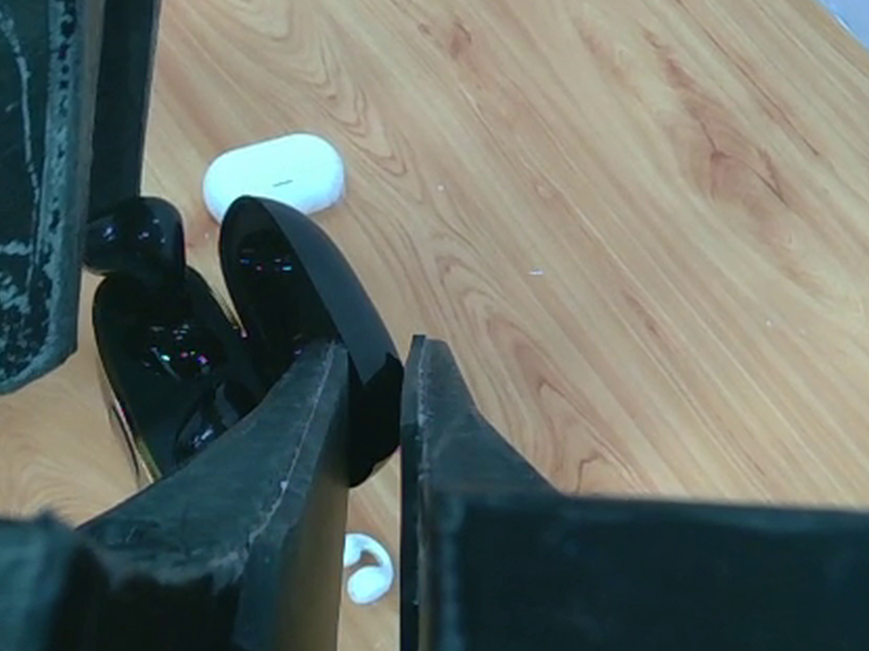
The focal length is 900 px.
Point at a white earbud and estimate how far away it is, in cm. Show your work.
Pixel: (369, 582)
Opposite edges: (368, 536), (368, 603)
Size in pixels = 603 - 536 = 67 px
Actual size ~ 2.6 cm
Depth = focal length * actual size / size in pixels = 900 * 2.6 / 67 = 34.9 cm
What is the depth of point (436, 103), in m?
0.483
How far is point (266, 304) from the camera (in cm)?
14.8
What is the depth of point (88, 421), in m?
0.374
